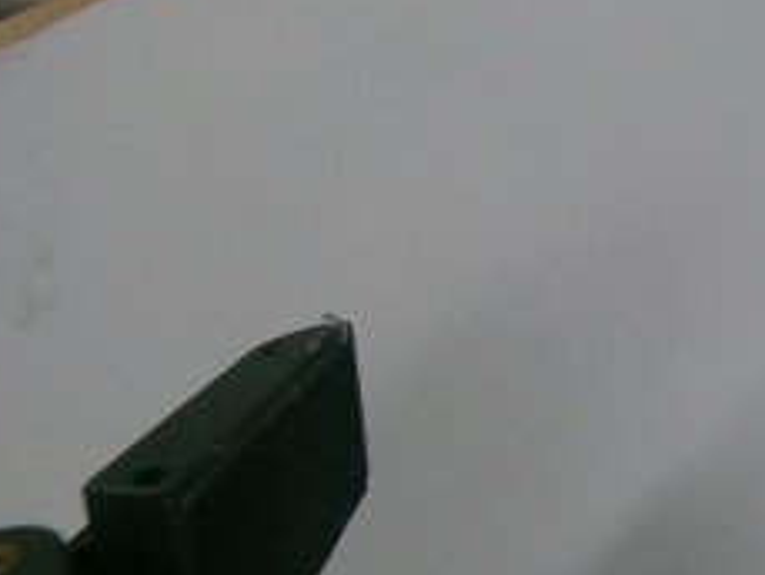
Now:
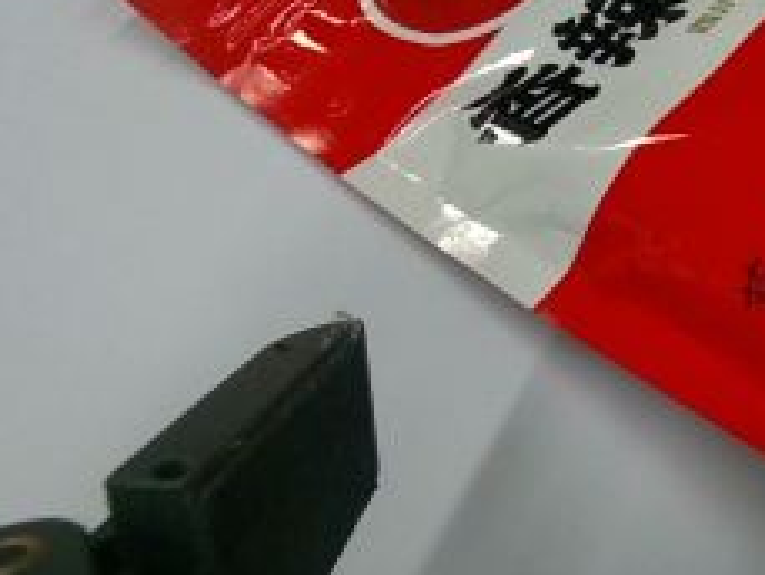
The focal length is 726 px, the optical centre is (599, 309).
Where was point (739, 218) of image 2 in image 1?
out of view
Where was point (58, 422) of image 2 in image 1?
[755, 141]
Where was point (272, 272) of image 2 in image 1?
out of view
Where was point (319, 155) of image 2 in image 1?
out of view
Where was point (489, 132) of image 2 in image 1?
out of view
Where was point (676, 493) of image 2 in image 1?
out of view
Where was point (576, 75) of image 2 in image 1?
out of view
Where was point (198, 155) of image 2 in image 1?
out of view
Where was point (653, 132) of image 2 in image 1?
out of view
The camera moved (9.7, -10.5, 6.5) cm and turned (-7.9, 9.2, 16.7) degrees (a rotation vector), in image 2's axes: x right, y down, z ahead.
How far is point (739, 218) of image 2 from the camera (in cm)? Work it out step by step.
Same point in image 1: out of view, so can't triangulate
Depth by eye ≈ 11.4 cm
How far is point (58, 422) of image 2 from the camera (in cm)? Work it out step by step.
Same point in image 1: (755, 141)
Lens distortion: small
Without the rotation = (755, 141) rotated by (7.9, -9.2, -16.7) degrees = (571, 14)
Parallax in x = 571 - 58 = 513 px
Pixels from centre = 571 - 599 = -28 px
Depth = (focal length × move right - pixels from centre × move ahead) / parallax = (726 × 9.7 - (-28) × 6.5) / 513 = (7042.2 - (-182)) / 513 = 7224.2 / 513 = 14.1 cm
